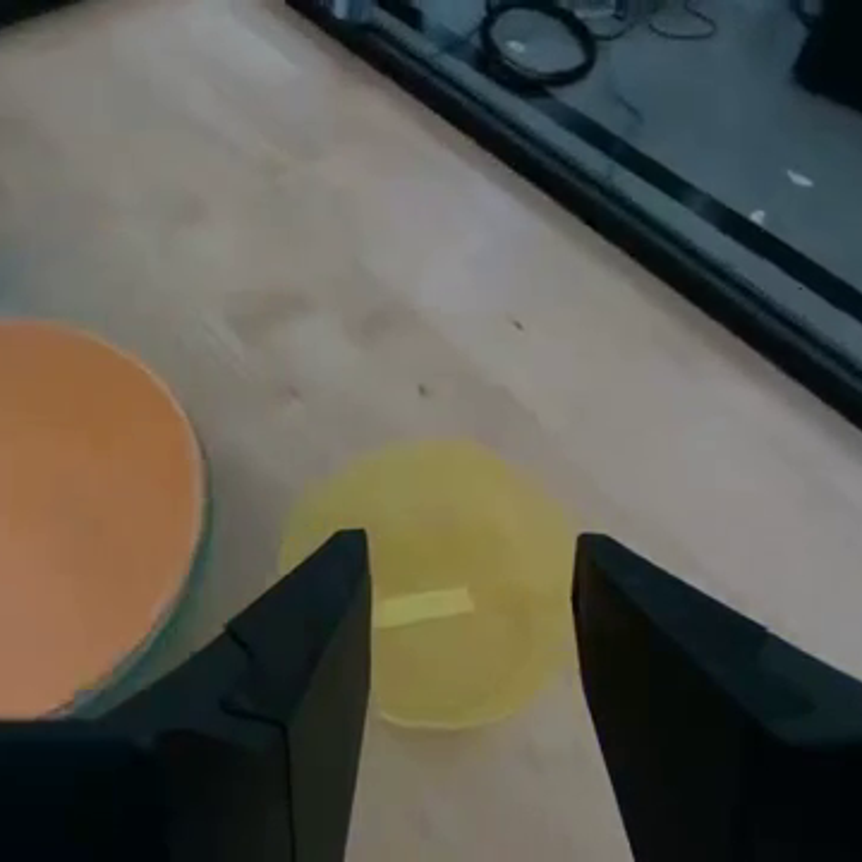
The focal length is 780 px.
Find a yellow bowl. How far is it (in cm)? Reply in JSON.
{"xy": [429, 587], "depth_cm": 34.4}
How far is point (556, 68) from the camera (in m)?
1.865
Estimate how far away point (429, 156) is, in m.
0.506
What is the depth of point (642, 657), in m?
0.077
